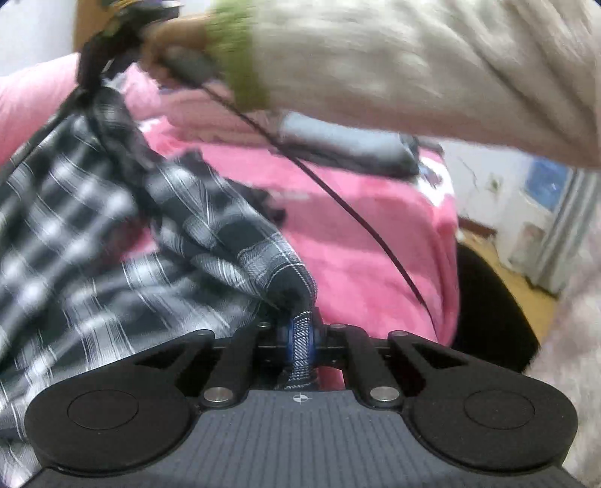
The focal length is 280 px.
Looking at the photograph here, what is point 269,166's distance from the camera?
1.413 feet

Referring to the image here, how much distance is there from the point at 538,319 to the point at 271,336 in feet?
5.132

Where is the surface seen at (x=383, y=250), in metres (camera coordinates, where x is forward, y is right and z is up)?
(0.249, 0.074, -0.003)

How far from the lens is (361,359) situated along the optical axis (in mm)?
78

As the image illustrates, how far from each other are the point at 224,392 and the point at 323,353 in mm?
41

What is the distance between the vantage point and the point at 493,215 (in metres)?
1.478

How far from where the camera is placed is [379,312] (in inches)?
7.37

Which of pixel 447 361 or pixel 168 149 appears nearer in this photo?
pixel 447 361

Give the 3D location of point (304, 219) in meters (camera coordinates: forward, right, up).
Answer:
(0.289, 0.003, 0.029)

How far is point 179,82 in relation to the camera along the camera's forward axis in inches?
8.71

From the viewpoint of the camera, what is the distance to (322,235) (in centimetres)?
26.4

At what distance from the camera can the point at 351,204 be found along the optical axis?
32.6 cm

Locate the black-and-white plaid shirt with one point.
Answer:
[113,233]

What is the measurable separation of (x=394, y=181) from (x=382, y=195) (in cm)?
6.4

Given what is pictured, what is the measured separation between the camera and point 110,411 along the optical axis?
4.7 cm

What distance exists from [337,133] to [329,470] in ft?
1.616

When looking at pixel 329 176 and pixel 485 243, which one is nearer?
pixel 329 176

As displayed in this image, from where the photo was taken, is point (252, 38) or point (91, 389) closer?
point (91, 389)
